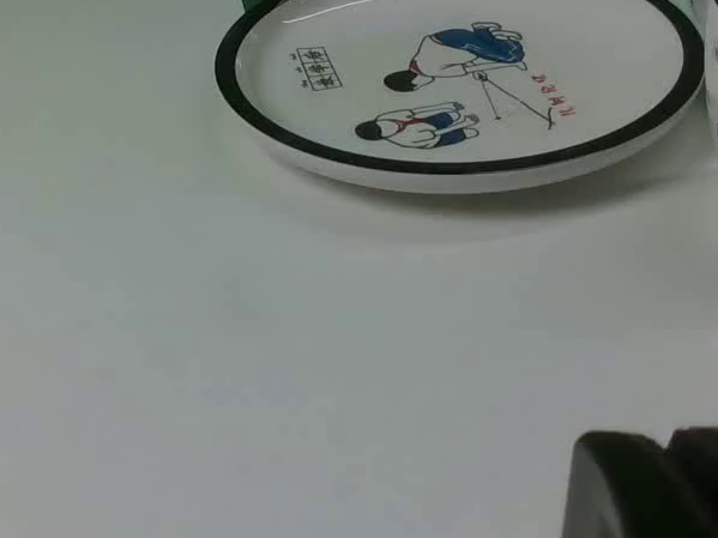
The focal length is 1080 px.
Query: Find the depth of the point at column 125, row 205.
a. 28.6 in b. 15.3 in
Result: b.
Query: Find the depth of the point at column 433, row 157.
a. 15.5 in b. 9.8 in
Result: a.
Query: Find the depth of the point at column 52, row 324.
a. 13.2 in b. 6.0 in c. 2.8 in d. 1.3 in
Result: a.
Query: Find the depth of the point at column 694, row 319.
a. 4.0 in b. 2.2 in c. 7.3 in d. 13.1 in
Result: d.
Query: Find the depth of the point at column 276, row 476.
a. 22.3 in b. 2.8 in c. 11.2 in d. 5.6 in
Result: c.
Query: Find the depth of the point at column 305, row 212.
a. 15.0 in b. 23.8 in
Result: a.
